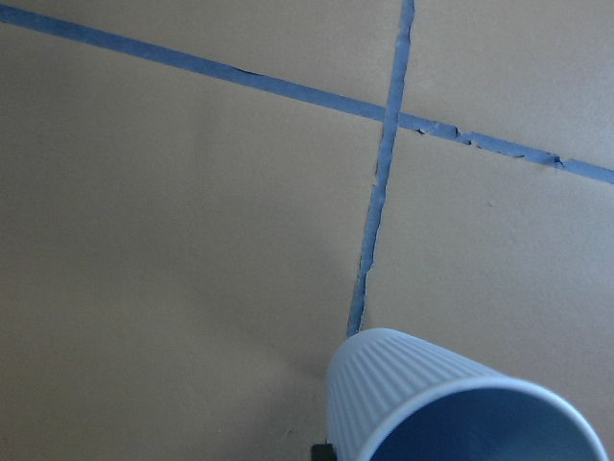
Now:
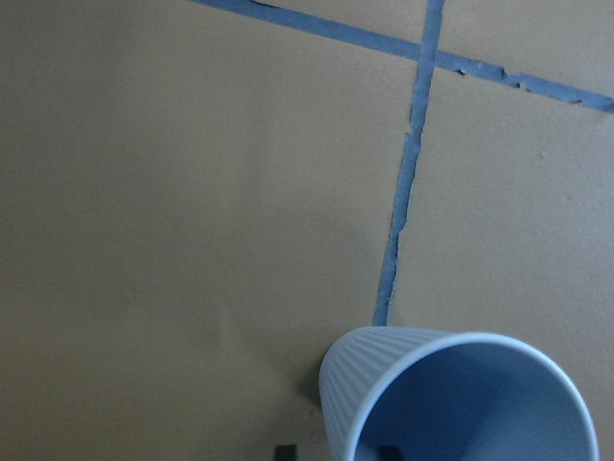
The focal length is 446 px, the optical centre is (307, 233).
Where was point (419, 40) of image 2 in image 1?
[385, 104]
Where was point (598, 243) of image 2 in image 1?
[539, 279]
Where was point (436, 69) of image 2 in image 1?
[399, 129]
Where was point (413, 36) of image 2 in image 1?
[380, 100]
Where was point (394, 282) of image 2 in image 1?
[362, 316]
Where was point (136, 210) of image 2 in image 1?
[134, 255]
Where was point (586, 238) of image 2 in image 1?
[529, 275]
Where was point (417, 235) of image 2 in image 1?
[382, 274]
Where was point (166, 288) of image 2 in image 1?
[160, 324]
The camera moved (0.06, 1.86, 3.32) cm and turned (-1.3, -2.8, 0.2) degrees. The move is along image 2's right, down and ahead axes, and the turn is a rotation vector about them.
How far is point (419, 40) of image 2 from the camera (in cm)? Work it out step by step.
In image 1: (385, 104)
Lens distortion: small
Corrected for the turn = (385, 104) rotated by (1.3, 2.8, -0.2) degrees = (408, 91)
Shift in y = 91 - 40 = 51 px
Pixels from centre = 91 - 233 = -142 px
Depth = (focal length × move down - pixels from centre × move ahead) / shift = (446 × 1.86 - (-142) × 3.32) / 51 = (829.56 - (-471.44)) / 51 = 1301 / 51 = 25.5 cm
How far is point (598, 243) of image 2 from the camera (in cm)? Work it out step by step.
In image 1: (539, 279)
Lens distortion: small
Corrected for the turn = (539, 279) rotated by (1.3, 2.8, -0.2) degrees = (567, 269)
Shift in x = 567 - 598 = -31 px
Pixels from centre = 567 - 307 = 260 px
Depth = (focal length × move right - pixels from centre × move ahead) / shift = (446 × 0.06 - 260 × 3.32) / (-31) = (26.76 - 863.2) / (-31) = -836.44 / (-31) = 27.0 cm
